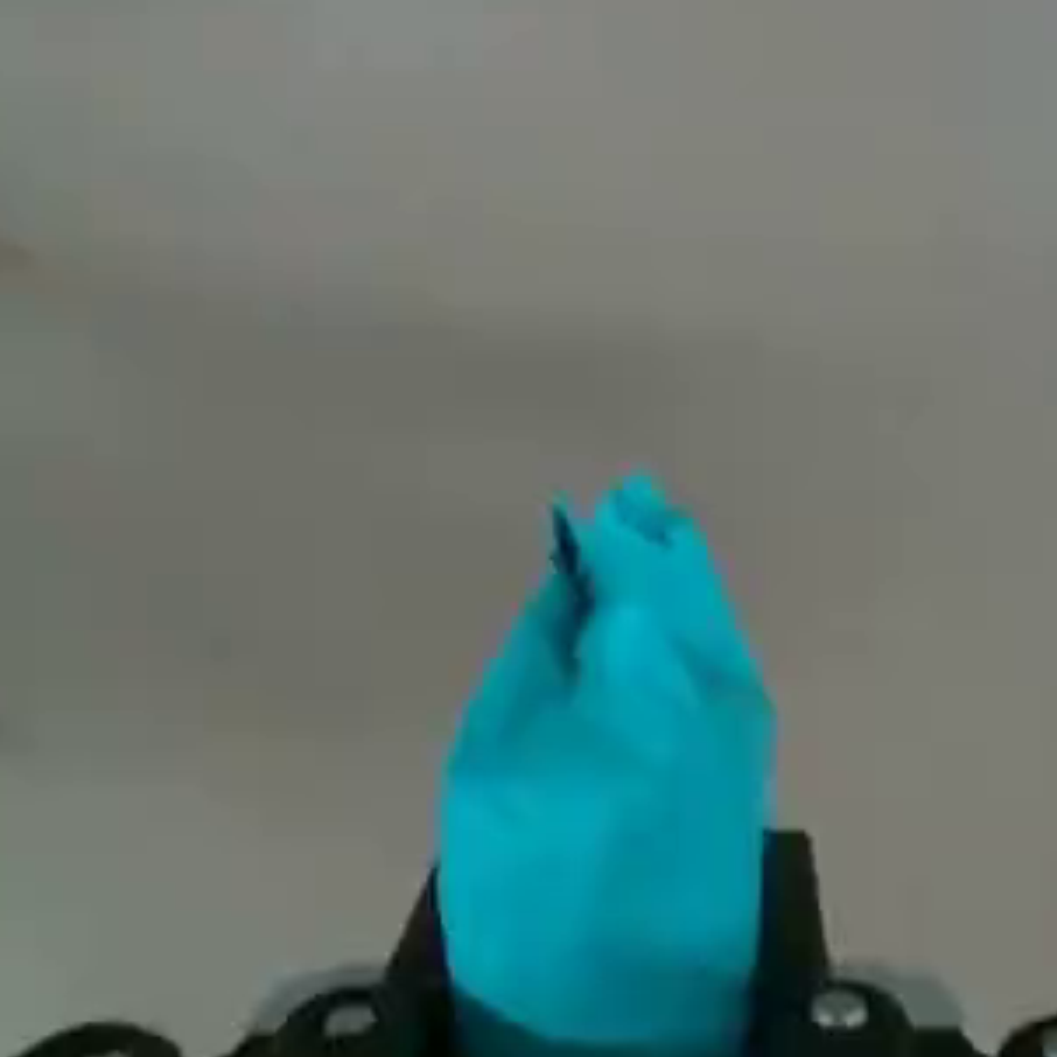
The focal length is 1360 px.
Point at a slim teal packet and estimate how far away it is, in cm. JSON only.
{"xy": [617, 736], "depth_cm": 12.3}
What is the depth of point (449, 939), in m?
0.123
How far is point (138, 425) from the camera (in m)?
0.537
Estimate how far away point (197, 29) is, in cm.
50.8
